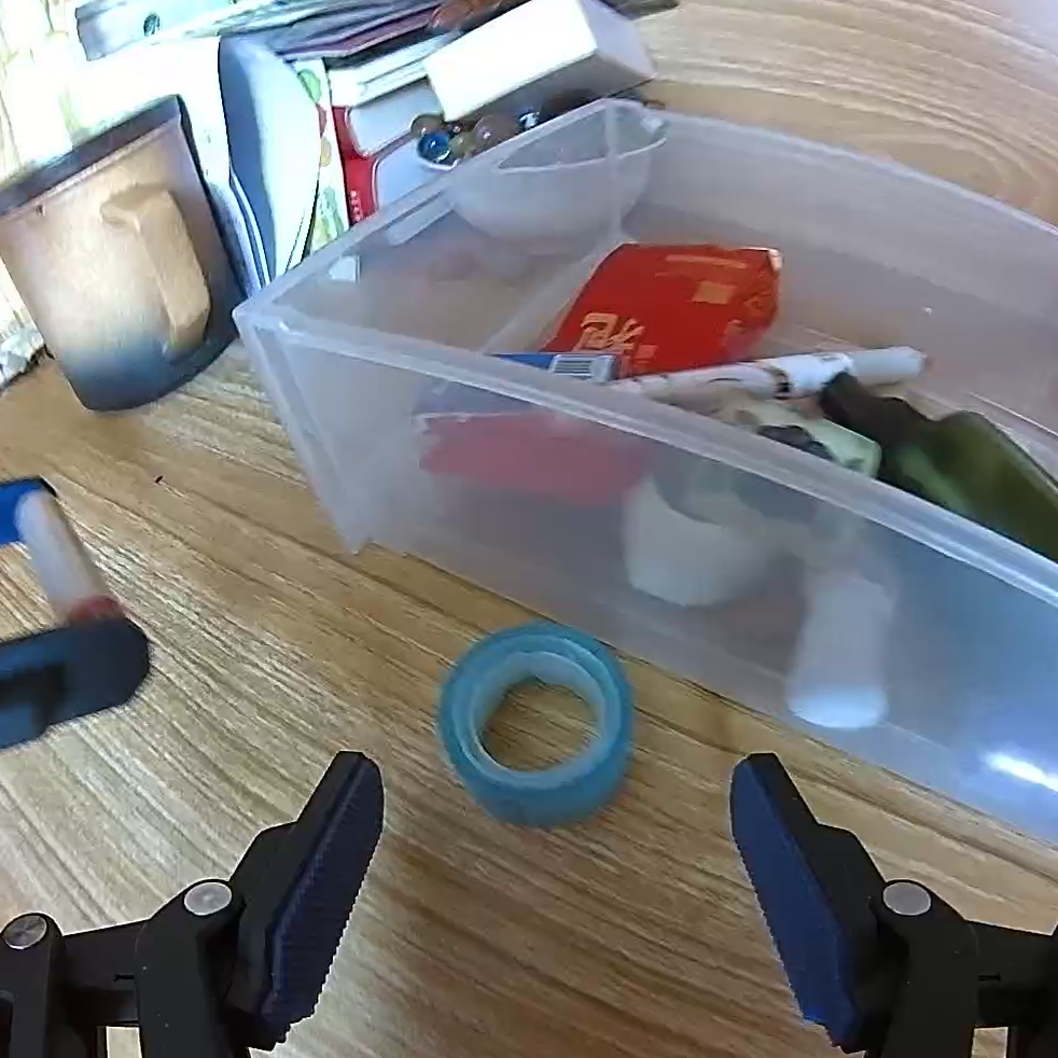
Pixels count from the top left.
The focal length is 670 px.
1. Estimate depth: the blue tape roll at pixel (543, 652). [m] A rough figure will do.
0.14 m
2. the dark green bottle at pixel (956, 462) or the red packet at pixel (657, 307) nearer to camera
the dark green bottle
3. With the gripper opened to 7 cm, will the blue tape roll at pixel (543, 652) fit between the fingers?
yes
